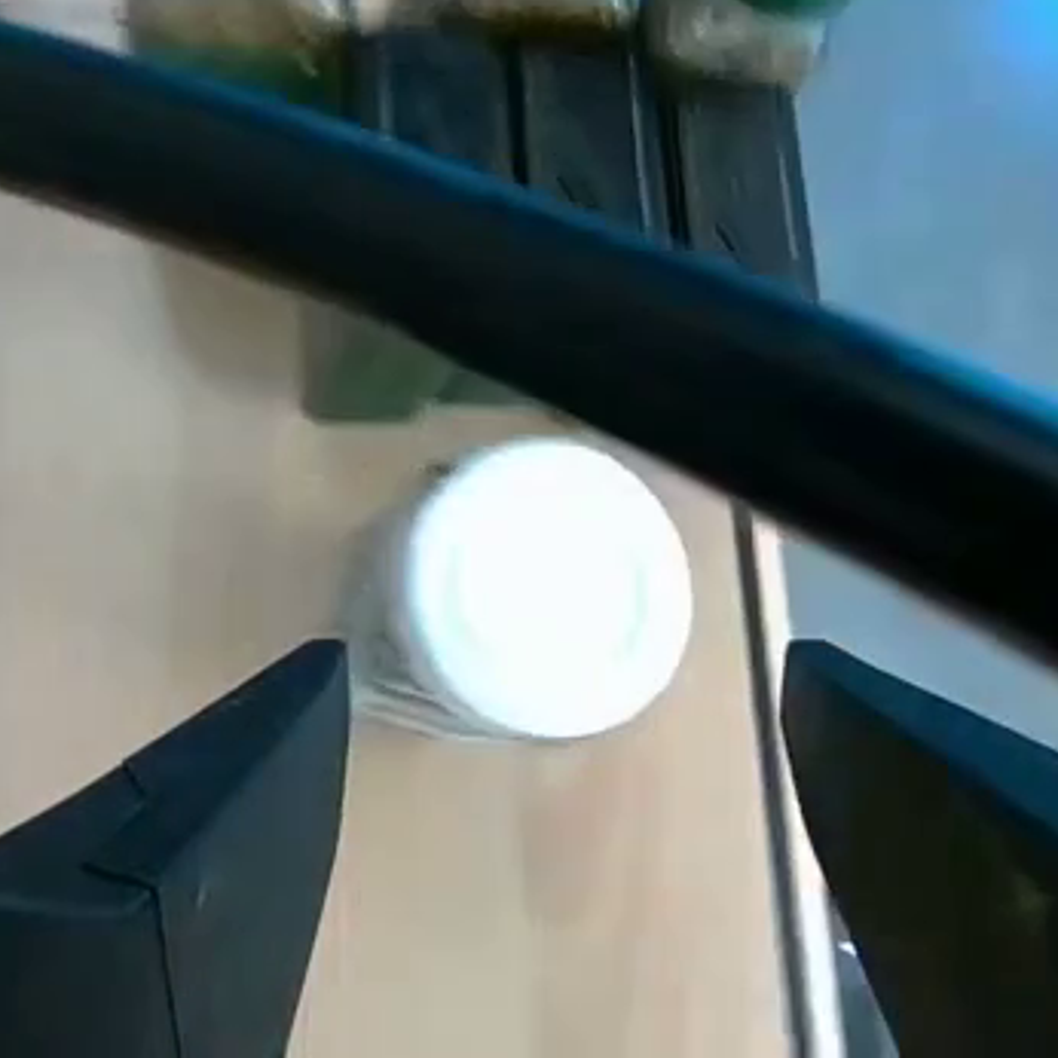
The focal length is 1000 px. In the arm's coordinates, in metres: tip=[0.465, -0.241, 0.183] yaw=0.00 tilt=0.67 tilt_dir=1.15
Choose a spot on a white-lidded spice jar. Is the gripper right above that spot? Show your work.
White-lidded spice jar: at (533, 594)
Where the gripper would land: (485, 698)
Error right in the image ≈ 0.007 m
Error up in the image ≈ 0.015 m
Image right, in the arm's axes = (cos(yaw), sin(yaw)) = (cos(0.00), sin(0.00)) = (1.000, 0.000)
Image up, in the arm's axes = (-sin(yaw), cos(yaw)) = (0.000, 1.000)
Move = error right × image right + error up × image up = 0.007 × (1.000, 0.000) + 0.015 × (0.000, 1.000) = (0.007, 0.015) m
Goal = tip + move = (0.465, -0.241) + (0.007, 0.015) = (0.472, -0.226) m
Distance to move = √(0.007² + 0.015²) = 0.017 m
Lined up (within 0.02 m)? 0.017 < 0.02, so yes
